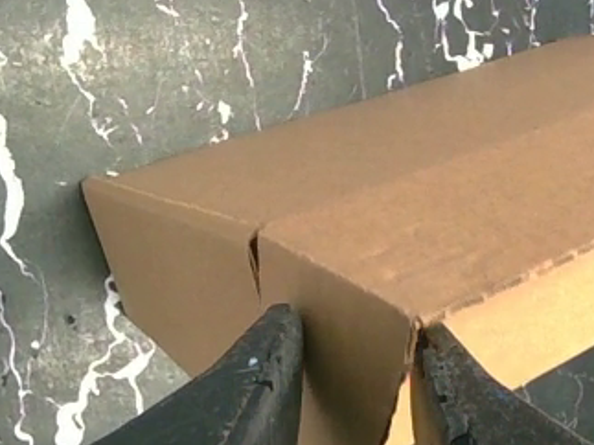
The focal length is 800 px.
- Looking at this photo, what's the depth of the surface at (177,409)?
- 94 mm
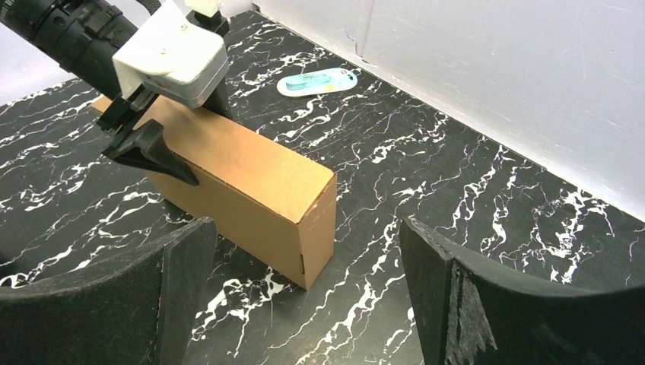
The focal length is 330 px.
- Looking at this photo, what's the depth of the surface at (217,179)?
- 290 mm
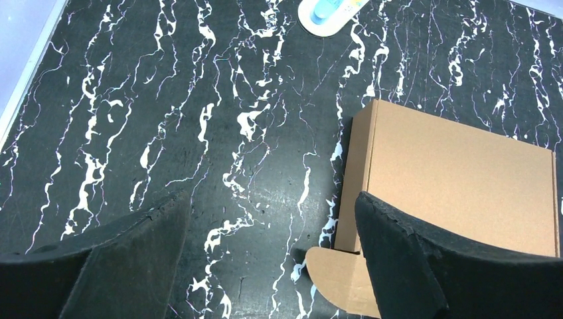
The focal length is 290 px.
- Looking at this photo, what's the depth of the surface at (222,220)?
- 340 mm
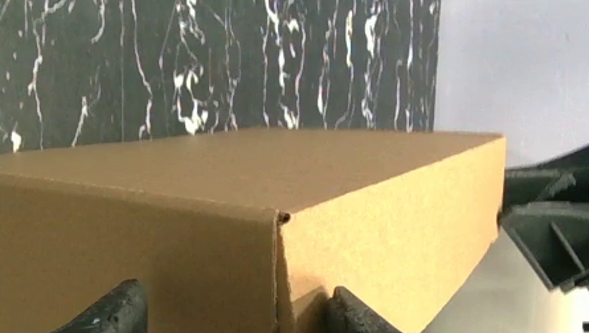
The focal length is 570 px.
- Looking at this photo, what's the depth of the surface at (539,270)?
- 376 mm
